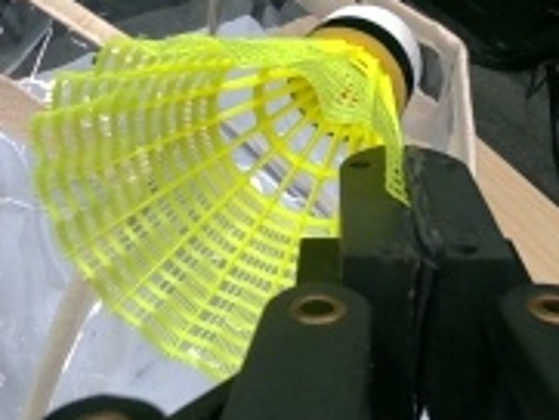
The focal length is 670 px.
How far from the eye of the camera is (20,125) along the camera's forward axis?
289mm

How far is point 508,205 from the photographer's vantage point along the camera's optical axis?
502 millimetres

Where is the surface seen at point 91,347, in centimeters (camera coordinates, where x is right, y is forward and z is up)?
(-10.1, 38.1, -7.4)

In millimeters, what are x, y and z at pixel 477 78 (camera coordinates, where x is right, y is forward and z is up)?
(494, 1619, 327)

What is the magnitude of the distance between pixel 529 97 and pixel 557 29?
0.627ft

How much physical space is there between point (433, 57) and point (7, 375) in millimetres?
270

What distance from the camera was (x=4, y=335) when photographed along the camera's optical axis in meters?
0.381

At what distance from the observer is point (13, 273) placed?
404 mm

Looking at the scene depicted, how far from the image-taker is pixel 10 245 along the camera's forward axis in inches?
16.34

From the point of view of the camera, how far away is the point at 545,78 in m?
1.629

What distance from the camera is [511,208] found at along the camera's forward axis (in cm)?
50.2

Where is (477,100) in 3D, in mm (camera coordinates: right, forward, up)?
(478, 1569, 264)

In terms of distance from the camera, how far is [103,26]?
11.22 inches

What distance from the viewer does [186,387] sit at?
14.55 inches
